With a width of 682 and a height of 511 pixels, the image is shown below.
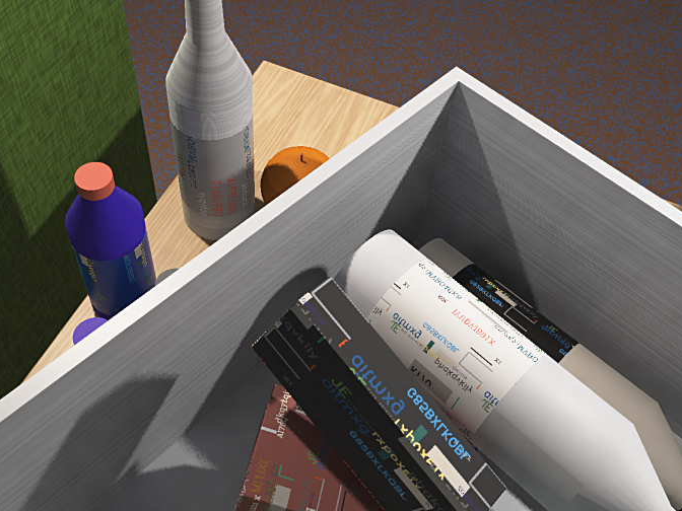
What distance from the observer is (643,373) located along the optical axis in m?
0.726

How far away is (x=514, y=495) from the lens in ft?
2.290

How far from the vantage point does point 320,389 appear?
534mm

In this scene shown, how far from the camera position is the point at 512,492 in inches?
27.54

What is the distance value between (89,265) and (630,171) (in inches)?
64.58

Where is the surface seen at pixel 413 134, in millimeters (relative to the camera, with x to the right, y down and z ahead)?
(60, -101, 675)

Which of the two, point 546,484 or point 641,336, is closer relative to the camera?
point 546,484

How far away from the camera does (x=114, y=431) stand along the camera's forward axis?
1.956 ft

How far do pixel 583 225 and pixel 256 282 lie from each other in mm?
273

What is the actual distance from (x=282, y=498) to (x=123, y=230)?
262 millimetres

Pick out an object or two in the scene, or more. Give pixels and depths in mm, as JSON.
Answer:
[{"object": "box", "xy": [373, 408], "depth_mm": 500}, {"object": "bottle", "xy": [109, 241], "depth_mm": 665}]

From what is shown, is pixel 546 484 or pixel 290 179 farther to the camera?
pixel 290 179

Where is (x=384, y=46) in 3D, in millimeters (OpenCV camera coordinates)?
(118, -578, 2233)

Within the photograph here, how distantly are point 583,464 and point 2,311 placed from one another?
0.781 m

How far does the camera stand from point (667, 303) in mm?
657

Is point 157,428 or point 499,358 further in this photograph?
point 157,428

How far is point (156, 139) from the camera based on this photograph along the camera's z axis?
6.469ft

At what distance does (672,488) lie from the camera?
0.653m
